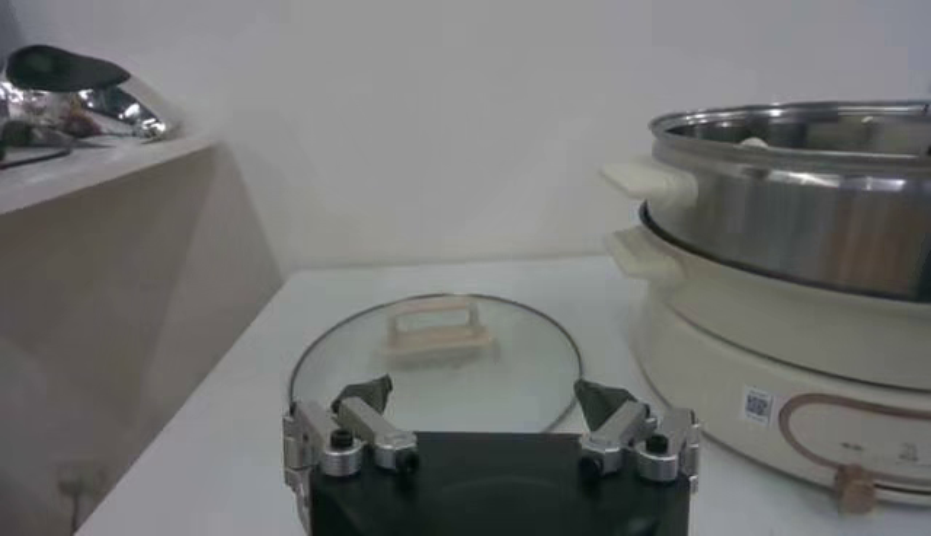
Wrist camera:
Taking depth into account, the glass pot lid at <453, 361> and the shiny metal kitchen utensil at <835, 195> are 331 mm apart.
